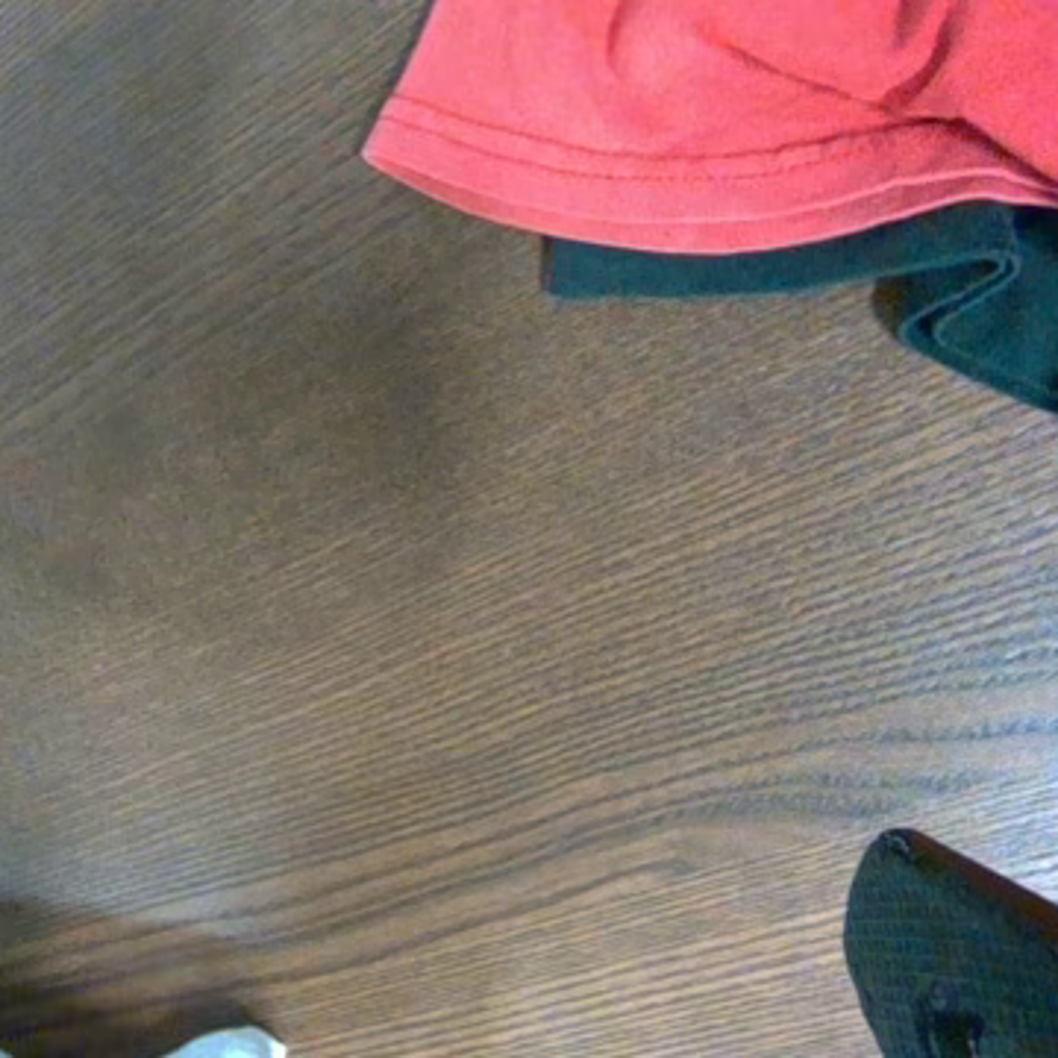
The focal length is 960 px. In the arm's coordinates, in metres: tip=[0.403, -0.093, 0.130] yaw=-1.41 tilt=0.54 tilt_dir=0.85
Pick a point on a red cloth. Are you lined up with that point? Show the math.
Red cloth: pixel (703, 127)
Going straight down, the gripper lands at: (620, 664)
Error right in the picture: about 0.018 m
Error up in the picture: about 0.120 m
Picture right, in the arm's axes = (cos(yaw), sin(yaw)) = (cos(-1.41), sin(-1.41)) = (0.160, -0.987)
Picture up, in the arm's axes = (-sin(yaw), cos(yaw)) = (0.987, 0.160)
Move = error right * picture right + error up * picture up = 0.018 * (0.160, -0.987) + 0.120 * (0.987, 0.160) = (0.121, 0.001) m
Goal = tip + move = (0.403, -0.093) + (0.121, 0.001) = (0.524, -0.092) m
Length of the move = sqrt(0.121^2 + 0.001^2) = 0.121 m
Lined up (within 0.02 m)? 0.121 >= 0.02, so no
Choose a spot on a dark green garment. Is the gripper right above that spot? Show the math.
Dark green garment: pixel (1018, 304)
Going straight down, the gripper lands at: (620, 664)
Error right in the picture: about 0.079 m
Error up in the picture: about 0.077 m
Picture right, in the arm's axes = (cos(yaw), sin(yaw)) = (cos(-1.41), sin(-1.41)) = (0.160, -0.987)
Picture up, in the arm's axes = (-sin(yaw), cos(yaw)) = (0.987, 0.160)
Move = error right * picture right + error up * picture up = 0.079 * (0.160, -0.987) + 0.077 * (0.987, 0.160) = (0.089, -0.066) m
Goal = tip + move = (0.403, -0.093) + (0.089, -0.066) = (0.492, -0.159) m
Length of the move = sqrt(0.089^2 + (-0.066)^2) = 0.111 m
Lined up (within 0.02 m)? 0.111 >= 0.02, so no
